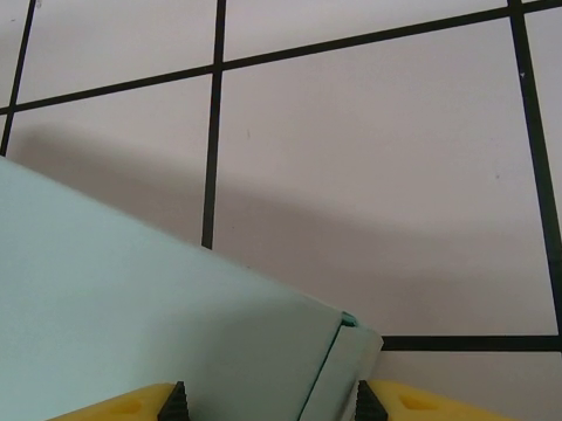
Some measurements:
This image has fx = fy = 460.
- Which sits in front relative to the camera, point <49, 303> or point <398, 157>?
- point <49, 303>
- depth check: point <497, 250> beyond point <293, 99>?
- no
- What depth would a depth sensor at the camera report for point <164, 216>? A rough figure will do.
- ~16 centimeters
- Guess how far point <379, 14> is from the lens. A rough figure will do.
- ~16 centimeters
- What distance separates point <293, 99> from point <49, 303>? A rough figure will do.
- ~10 centimeters
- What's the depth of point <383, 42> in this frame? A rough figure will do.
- ~16 centimeters
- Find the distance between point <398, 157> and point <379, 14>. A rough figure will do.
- ~5 centimeters
